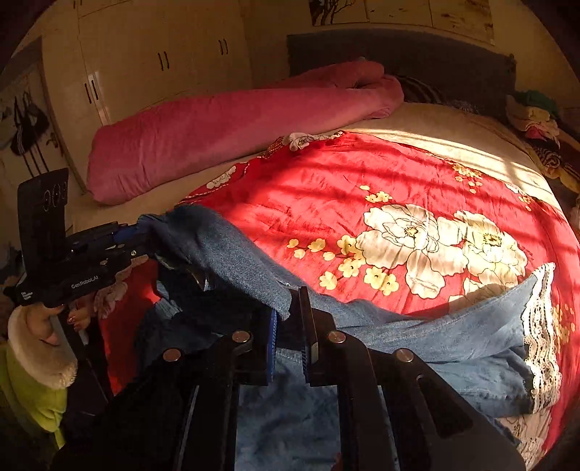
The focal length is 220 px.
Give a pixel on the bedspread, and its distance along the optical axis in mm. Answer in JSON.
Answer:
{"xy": [363, 174], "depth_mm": 402}

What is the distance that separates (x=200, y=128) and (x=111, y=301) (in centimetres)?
47.5

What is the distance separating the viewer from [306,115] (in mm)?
600

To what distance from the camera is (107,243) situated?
177 mm

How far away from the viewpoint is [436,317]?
7.45 inches

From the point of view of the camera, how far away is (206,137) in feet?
1.73

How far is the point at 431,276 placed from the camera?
0.736 ft

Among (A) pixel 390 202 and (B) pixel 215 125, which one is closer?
(A) pixel 390 202

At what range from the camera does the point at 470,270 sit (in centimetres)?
21.5

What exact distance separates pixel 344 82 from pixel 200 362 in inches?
53.12

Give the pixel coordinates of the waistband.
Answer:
(254, 268)

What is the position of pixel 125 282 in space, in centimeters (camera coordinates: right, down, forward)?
(-26.5, 7.1, 28.8)

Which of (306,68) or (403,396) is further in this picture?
(306,68)

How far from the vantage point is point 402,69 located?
3.822ft

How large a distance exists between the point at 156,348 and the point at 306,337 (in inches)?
7.75

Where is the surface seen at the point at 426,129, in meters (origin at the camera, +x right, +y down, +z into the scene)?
(0.522, -0.411, 0.643)

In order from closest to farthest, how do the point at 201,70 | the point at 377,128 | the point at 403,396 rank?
the point at 403,396 → the point at 377,128 → the point at 201,70

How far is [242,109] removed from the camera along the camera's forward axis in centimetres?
54.0

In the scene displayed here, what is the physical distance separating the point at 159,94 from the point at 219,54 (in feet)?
2.88
